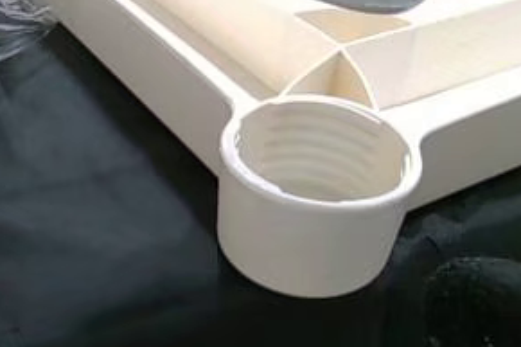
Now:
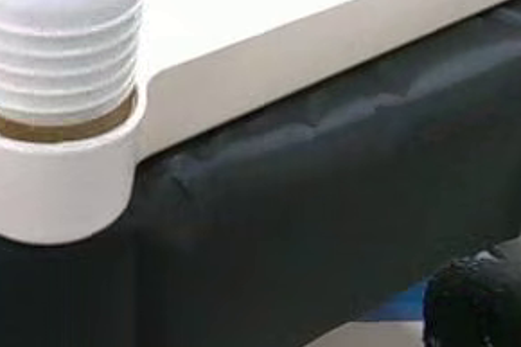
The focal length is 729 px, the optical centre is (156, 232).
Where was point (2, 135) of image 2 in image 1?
[279, 190]
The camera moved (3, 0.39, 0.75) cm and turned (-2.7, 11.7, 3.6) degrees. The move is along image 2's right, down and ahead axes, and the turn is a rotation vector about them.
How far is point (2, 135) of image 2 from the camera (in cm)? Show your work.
In image 1: (279, 190)
Lens distortion: small
With the camera's turn undone = (279, 190) rotated by (2.7, -11.7, -3.6) degrees = (125, 153)
Shift in x = 125 − 2 = 123 px
Pixels from centre = 125 − 156 = -31 px
Depth = (focal length × move right − pixels from centre × move ahead) ÷ shift = (729 × 3 − (-31) × 0.75) ÷ 123 = (2187 − (-23.25)) ÷ 123 = 2210.25 ÷ 123 = 18.0 cm
